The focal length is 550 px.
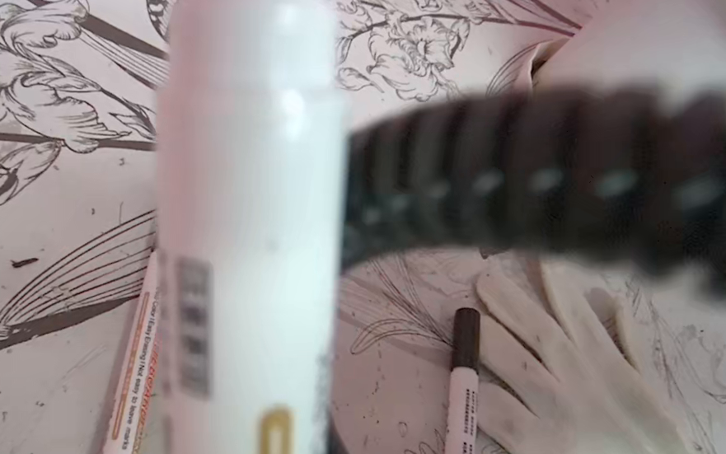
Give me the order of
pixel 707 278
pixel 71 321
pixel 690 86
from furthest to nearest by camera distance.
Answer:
pixel 690 86, pixel 71 321, pixel 707 278

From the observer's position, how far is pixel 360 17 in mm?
402

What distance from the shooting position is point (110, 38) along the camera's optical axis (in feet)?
0.92

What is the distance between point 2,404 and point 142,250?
0.09 metres

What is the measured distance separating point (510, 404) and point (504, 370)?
0.057 ft

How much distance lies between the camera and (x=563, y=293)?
38.5cm

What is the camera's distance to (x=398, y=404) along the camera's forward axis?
0.29 meters

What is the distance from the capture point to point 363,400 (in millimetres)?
276

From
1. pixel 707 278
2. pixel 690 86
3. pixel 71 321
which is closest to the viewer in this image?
pixel 707 278

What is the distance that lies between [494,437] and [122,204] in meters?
0.22

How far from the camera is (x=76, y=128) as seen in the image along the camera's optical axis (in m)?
0.25

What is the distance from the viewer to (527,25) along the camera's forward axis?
0.52 m

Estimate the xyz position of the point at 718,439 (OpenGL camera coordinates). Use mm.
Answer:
(222, -131, -416)

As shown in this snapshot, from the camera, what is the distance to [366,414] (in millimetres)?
274

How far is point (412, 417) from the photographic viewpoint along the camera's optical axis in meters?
0.29

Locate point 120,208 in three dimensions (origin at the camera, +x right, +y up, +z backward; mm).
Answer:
(-114, 9, -243)

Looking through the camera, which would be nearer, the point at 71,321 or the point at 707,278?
the point at 707,278

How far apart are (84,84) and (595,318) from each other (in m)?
0.33

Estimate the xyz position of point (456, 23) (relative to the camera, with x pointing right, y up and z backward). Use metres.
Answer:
(0.066, 0.146, -0.465)

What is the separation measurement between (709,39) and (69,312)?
35.9 cm

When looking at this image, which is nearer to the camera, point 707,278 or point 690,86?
point 707,278

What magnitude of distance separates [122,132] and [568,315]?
286 millimetres
